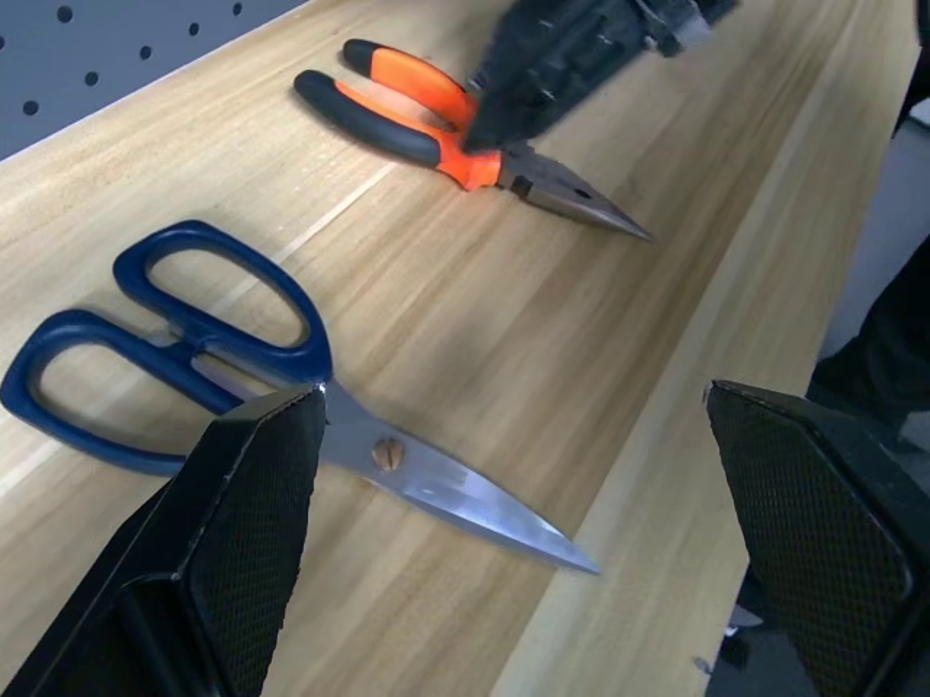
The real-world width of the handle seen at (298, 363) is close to 42 mm.
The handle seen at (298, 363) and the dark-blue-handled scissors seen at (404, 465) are 47 mm apart.
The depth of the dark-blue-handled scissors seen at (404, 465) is 174 mm.
